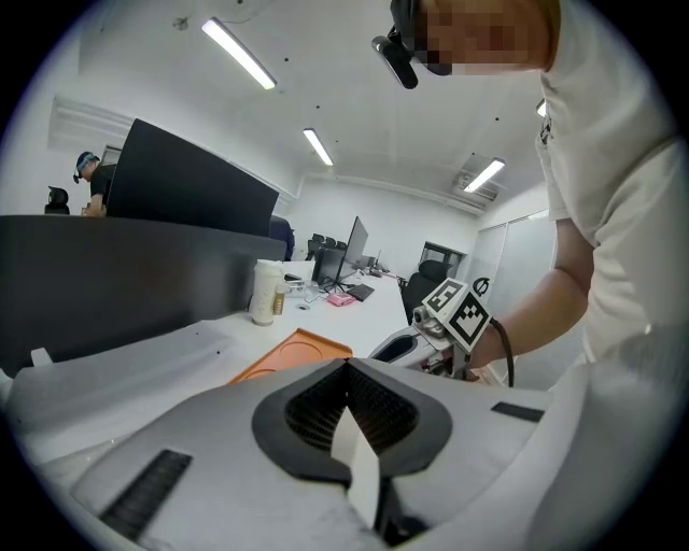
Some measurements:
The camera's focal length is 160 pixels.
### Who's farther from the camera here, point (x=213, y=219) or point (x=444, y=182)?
point (x=444, y=182)

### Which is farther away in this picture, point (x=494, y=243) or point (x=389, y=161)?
point (x=389, y=161)

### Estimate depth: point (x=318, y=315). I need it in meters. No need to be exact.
about 0.7 meters

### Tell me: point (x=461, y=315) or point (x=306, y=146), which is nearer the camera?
point (x=461, y=315)

